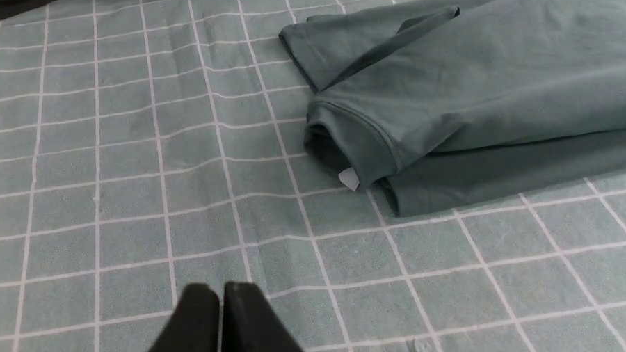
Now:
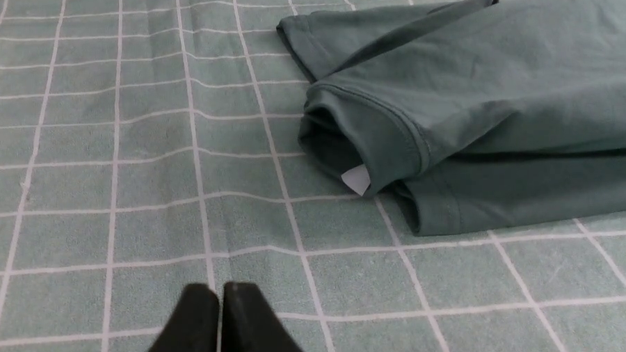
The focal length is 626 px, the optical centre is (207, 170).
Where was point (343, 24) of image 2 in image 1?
[335, 28]
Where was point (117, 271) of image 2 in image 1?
[177, 263]
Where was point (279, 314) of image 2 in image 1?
[298, 287]
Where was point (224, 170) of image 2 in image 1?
[247, 175]
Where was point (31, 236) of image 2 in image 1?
[109, 240]
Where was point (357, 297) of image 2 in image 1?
[354, 269]
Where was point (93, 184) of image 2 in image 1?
[147, 193]
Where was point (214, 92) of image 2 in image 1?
[232, 102]
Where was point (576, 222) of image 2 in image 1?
[520, 196]
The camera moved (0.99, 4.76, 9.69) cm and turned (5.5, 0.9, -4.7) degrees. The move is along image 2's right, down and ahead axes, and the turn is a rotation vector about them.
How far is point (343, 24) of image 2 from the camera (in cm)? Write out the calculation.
Match in image 1: (335, 28)
Lens distortion: small
Without the rotation = (335, 28) rotated by (-5.5, -0.9, 4.7) degrees = (331, 101)
Parallax in y = 101 - 24 = 77 px
Pixels from centre = 101 - 170 = -69 px
Depth = (focal length × move down - pixels from centre × move ahead) / parallax = (626 × 4.76 - (-69) × 9.69) / 77 = (2979.76 - (-668.61)) / 77 = 3648.37 / 77 = 47.4 cm
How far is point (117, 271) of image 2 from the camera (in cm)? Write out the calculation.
Match in image 1: (177, 263)
Lens distortion: small
Without the rotation = (177, 263) rotated by (-5.5, -0.9, 4.7) degrees = (156, 322)
Parallax in y = 322 - 271 = 51 px
Pixels from centre = 322 - 170 = 152 px
Depth = (focal length × move down - pixels from centre × move ahead) / parallax = (626 × 4.76 - 152 × 9.69) / 51 = (2979.76 - 1472.88) / 51 = 1506.88 / 51 = 29.5 cm
